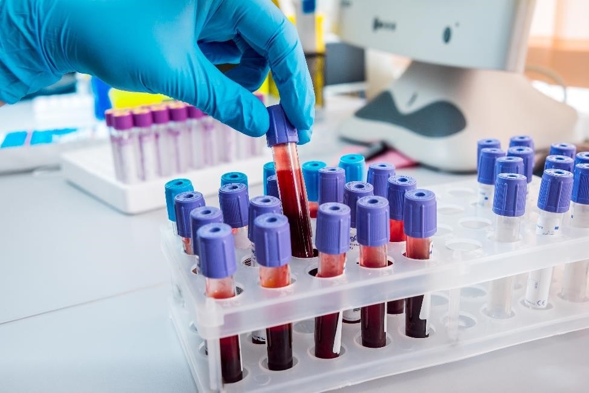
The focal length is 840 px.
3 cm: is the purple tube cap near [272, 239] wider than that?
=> no
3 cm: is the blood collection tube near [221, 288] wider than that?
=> no
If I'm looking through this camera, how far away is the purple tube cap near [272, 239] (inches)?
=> 14.5 in
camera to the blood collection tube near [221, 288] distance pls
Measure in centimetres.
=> 37.4 cm
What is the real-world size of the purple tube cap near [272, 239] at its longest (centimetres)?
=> 2.4 cm
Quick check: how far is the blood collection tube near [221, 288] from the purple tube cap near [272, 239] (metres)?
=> 0.032 m
